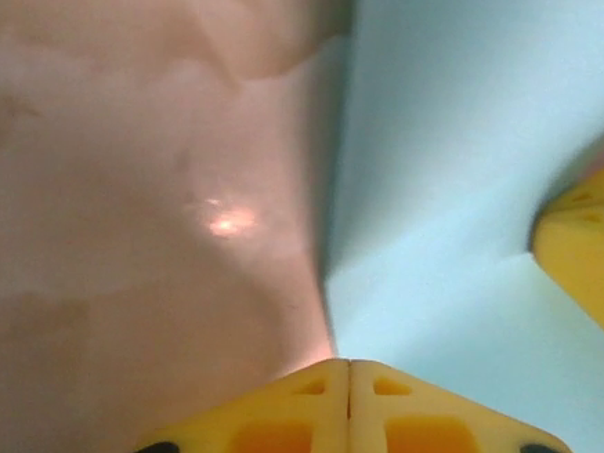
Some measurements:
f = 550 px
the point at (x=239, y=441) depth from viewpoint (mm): 73
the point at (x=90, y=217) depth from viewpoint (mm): 67
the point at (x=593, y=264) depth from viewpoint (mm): 136
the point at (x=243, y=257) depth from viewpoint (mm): 84
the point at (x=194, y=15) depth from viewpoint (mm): 66
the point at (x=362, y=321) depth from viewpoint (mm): 109
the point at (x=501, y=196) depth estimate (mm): 127
